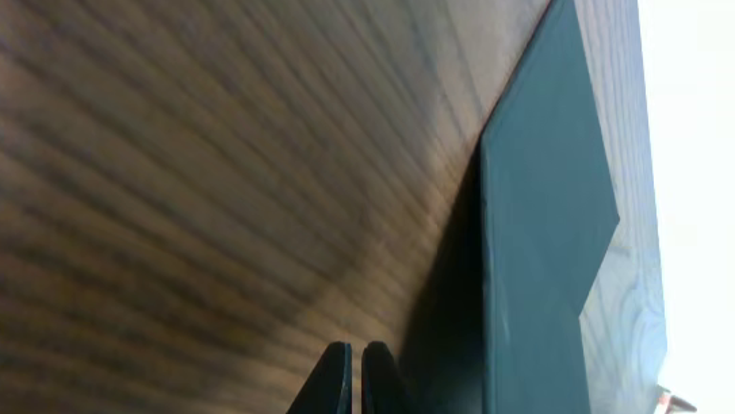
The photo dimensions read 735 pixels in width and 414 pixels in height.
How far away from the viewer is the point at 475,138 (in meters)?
0.153

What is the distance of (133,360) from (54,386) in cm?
1.3

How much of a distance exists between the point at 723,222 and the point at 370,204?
1.423ft

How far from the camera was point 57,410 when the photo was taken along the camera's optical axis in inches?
2.87

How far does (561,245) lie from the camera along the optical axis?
23.2cm

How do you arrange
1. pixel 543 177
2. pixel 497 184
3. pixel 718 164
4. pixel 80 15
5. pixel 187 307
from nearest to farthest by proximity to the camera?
pixel 80 15, pixel 187 307, pixel 497 184, pixel 543 177, pixel 718 164

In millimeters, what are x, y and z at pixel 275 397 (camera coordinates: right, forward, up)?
(-24, 111, -49)

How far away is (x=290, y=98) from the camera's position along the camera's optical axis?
0.093m

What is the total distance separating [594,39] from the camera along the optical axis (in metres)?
0.211

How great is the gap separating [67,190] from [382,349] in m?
0.062

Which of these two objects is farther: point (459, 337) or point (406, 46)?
point (459, 337)

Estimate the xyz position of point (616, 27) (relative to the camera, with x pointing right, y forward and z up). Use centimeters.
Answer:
(12.8, 22.8, 9.2)

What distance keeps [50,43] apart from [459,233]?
130 millimetres

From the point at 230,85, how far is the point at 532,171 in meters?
0.138

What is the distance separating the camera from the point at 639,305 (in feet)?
1.554

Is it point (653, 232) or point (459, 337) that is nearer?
point (459, 337)

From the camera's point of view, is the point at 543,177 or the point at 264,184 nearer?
the point at 264,184

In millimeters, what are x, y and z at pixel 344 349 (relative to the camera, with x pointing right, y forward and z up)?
(-5, 88, -29)

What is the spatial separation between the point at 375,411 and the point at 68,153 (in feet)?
0.199

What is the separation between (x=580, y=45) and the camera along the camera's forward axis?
0.196 meters

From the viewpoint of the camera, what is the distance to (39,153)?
63 millimetres

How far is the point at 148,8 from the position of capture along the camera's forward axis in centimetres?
6.9

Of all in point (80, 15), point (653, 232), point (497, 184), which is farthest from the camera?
point (653, 232)
